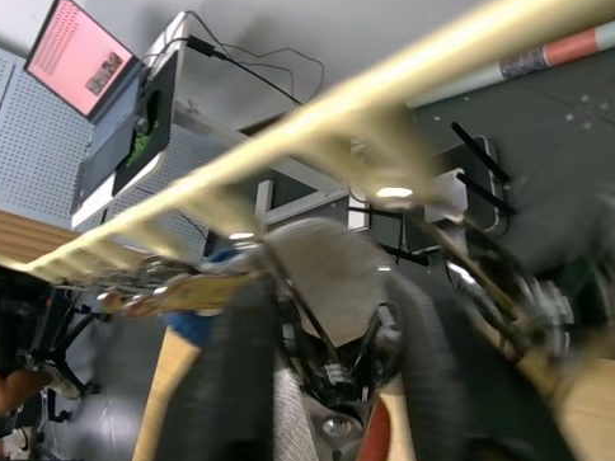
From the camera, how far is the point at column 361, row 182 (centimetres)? 8.2 cm
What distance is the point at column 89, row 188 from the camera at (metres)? 1.282 m
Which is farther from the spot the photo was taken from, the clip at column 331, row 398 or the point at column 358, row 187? the clip at column 331, row 398
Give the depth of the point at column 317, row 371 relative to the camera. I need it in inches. 4.1 in
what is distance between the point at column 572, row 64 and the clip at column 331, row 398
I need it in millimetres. 1177 mm
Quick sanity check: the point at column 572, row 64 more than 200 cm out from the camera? nope
